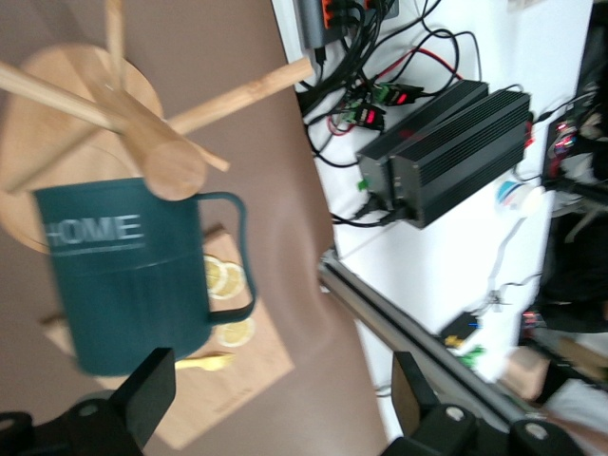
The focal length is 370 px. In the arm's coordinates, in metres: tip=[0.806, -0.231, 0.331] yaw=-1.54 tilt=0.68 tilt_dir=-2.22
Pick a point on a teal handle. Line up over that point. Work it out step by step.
Teal handle: pixel (220, 317)
Going straight down, the gripper lands at: (142, 175)
Offset right in the image ≈ -0.006 m (measured parallel to the ground, though from here the point appears right of the landing spot)
Offset up in the image ≈ -0.017 m
Image right, in the arm's axes = (cos(yaw), sin(yaw)) = (cos(-1.54), sin(-1.54)) = (0.031, -1.000)
Image up, in the arm's axes = (-sin(yaw), cos(yaw)) = (1.000, 0.031)
Move = offset right · image right + offset up · image up = -0.006 · (0.031, -1.000) + (-0.017) · (1.000, 0.031) = (-0.017, 0.005) m
Goal = tip + move = (0.806, -0.231) + (-0.017, 0.005) = (0.789, -0.226) m
Length of the move = √((-0.017)² + 0.005²) = 0.018 m
Lined up to begin with (within 0.02 m)? 0.018 < 0.02, so yes
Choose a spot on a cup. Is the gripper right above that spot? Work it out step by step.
Cup: pixel (127, 263)
Going straight down, the gripper lands at: (142, 175)
Offset right in the image ≈ -0.046 m
Offset up in the image ≈ 0.040 m (measured parallel to the ground, though from here the point appears below the landing spot)
Image right, in the arm's axes = (cos(yaw), sin(yaw)) = (cos(-1.54), sin(-1.54)) = (0.031, -1.000)
Image up, in the arm's axes = (-sin(yaw), cos(yaw)) = (1.000, 0.031)
Move = offset right · image right + offset up · image up = -0.046 · (0.031, -1.000) + 0.040 · (1.000, 0.031) = (0.039, 0.047) m
Goal = tip + move = (0.806, -0.231) + (0.039, 0.047) = (0.845, -0.184) m
Length of the move = √(0.039² + 0.047²) = 0.061 m
Lined up (within 0.02 m)? 0.061 ≥ 0.02, so no
